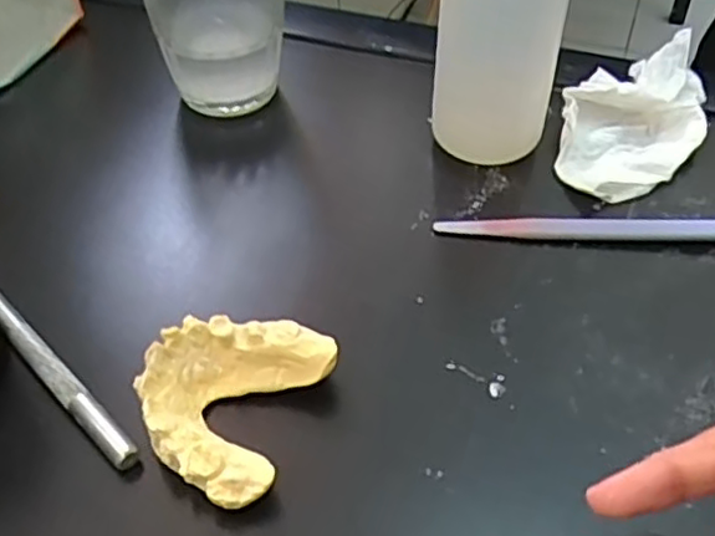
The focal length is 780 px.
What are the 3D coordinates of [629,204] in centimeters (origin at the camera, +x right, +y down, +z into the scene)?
(10.8, -2.5, 31.0)

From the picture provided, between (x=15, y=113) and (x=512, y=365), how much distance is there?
27.5cm

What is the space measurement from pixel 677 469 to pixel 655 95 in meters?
0.200

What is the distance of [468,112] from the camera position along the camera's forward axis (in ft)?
1.021

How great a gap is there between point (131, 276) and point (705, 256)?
0.966 ft

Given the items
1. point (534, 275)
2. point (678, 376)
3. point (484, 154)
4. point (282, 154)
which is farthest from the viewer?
point (282, 154)

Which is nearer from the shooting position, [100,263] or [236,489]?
[236,489]

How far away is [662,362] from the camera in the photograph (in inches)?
10.06

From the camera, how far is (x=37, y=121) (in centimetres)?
39.7

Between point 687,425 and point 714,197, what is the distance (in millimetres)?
114

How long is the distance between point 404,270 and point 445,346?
1.55 inches

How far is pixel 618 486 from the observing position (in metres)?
0.191

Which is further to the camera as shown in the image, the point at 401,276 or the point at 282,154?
the point at 282,154

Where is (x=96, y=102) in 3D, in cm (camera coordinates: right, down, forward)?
(-14.4, -9.1, 42.7)

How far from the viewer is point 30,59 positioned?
0.381m

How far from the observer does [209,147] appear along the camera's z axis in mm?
353

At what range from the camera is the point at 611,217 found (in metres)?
0.299

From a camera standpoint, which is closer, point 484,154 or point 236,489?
point 236,489

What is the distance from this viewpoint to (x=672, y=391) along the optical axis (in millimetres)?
248

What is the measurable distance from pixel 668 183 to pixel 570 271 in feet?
0.218

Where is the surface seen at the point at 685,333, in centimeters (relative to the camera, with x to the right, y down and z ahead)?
(11.1, 2.2, 26.3)

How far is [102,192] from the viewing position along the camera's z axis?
1.426 ft

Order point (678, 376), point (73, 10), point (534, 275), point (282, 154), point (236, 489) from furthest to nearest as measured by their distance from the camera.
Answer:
point (73, 10), point (282, 154), point (534, 275), point (678, 376), point (236, 489)
